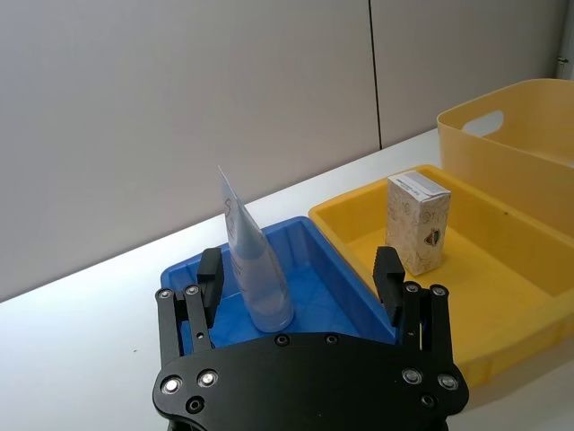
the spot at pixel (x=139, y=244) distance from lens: 542 mm.
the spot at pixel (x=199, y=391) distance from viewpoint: 108 mm.
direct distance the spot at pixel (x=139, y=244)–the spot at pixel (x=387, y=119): 492 mm.
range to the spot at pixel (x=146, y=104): 461 mm.
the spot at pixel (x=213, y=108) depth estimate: 506 mm.
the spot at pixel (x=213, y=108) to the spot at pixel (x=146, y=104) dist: 92 mm.
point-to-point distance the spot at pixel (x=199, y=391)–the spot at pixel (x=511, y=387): 288 mm.
